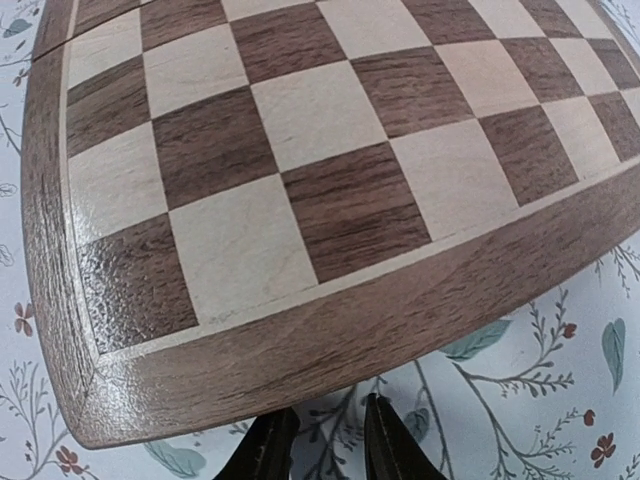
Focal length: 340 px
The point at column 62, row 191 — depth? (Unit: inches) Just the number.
3.2
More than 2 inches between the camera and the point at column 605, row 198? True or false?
true
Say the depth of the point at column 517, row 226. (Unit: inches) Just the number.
3.3
